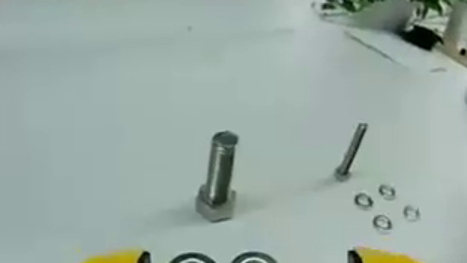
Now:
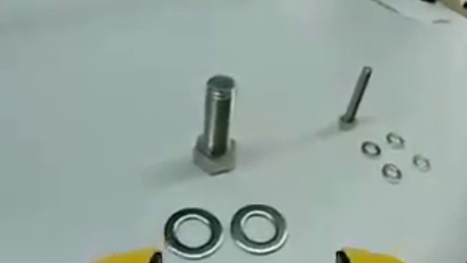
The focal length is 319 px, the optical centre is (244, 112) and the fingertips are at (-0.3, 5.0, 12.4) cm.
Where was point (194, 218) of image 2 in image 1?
[195, 262]
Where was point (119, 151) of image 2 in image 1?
[123, 193]
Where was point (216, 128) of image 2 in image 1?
[219, 180]
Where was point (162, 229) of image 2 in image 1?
out of view
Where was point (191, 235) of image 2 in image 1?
out of view
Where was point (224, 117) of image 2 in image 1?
[227, 170]
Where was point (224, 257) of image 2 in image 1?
out of view
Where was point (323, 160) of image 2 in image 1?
[318, 210]
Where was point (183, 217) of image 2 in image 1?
[185, 260]
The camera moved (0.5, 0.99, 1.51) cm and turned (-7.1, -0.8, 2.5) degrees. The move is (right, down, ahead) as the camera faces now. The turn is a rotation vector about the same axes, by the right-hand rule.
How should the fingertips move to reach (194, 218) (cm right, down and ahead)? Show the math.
Same point in image 1: (195, 262)
Lens distortion: too large to triangulate
Depth ≈ 19.5 cm
Right of the camera ≈ -3.2 cm
Down from the camera ≈ 6.8 cm
From the fingertips = (right, down, depth) − fingertips = (-3.2, 6.8, 19.5) − (-0.3, 5.0, 12.4) = (-2.9, 1.8, 7.1) cm
Is that point where the fingertips would close? no
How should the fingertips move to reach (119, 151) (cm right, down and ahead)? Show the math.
Same point in image 1: (123, 193)
Lens distortion: too large to triangulate
Depth ≈ 23.1 cm
Right of the camera ≈ -9.7 cm
Down from the camera ≈ 3.0 cm
From the fingertips = (right, down, depth) − fingertips = (-9.7, 3.0, 23.1) − (-0.3, 5.0, 12.4) = (-9.4, -2.0, 10.7) cm
Is that point where the fingertips would close? no
